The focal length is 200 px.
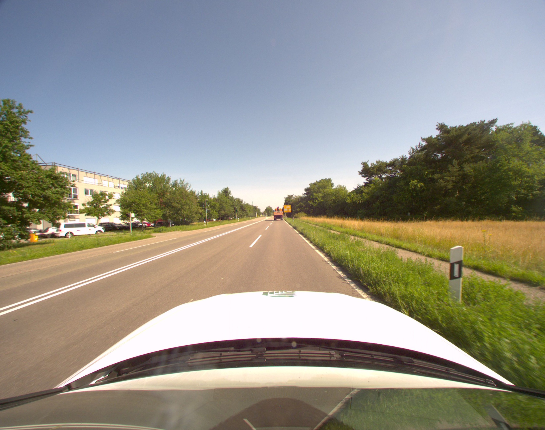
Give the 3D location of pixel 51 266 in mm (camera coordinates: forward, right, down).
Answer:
(7170, -7913, 1815)

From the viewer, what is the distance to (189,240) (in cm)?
1279

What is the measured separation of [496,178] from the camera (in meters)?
26.7

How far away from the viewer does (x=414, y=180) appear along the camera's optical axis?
110 feet

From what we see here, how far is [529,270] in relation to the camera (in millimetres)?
4563

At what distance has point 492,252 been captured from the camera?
660 centimetres

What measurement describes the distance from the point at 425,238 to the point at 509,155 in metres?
30.2

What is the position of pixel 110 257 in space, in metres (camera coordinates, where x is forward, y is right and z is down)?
(8.34, -6.77, 1.75)

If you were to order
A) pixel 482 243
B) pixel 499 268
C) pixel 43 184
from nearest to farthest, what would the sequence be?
pixel 499 268 → pixel 482 243 → pixel 43 184

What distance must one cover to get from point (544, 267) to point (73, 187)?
85.4 ft

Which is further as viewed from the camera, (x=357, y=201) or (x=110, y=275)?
(x=357, y=201)

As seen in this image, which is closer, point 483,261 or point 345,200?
point 483,261

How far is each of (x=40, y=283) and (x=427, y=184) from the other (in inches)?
1706

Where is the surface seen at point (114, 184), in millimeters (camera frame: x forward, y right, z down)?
(55772, -44198, -8023)

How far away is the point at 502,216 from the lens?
89.1 feet

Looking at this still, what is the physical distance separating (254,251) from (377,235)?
7.88 meters

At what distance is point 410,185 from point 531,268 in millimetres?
34093

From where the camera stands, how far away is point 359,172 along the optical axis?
52650 millimetres

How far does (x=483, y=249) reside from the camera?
21.5 ft

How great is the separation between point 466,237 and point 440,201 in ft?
101

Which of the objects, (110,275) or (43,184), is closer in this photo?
(110,275)

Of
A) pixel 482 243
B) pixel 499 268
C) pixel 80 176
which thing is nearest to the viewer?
pixel 499 268

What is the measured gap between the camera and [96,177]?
50227 mm
